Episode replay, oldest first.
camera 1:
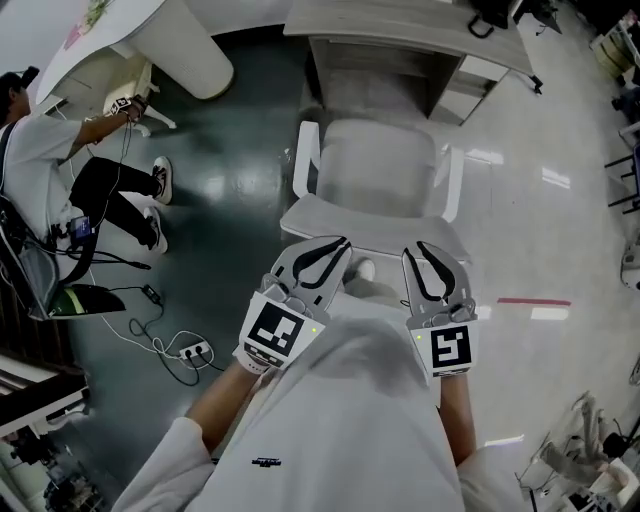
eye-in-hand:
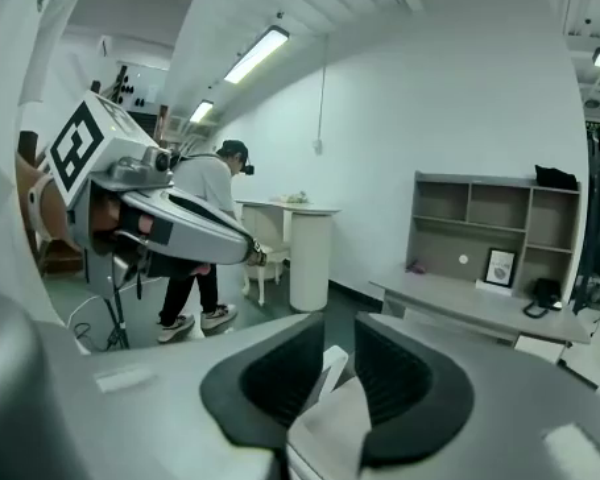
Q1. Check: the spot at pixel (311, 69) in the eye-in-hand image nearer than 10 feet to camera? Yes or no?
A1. yes

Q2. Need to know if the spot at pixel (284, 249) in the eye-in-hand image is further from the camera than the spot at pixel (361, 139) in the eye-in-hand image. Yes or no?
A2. yes

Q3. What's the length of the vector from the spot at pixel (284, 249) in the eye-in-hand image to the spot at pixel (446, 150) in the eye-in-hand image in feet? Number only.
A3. 4.7

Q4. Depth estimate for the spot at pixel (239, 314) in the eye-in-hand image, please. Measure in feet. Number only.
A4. 4.7

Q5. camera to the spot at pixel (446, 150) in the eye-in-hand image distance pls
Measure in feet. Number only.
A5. 3.0

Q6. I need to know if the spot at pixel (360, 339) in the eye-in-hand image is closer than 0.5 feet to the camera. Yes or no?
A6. yes

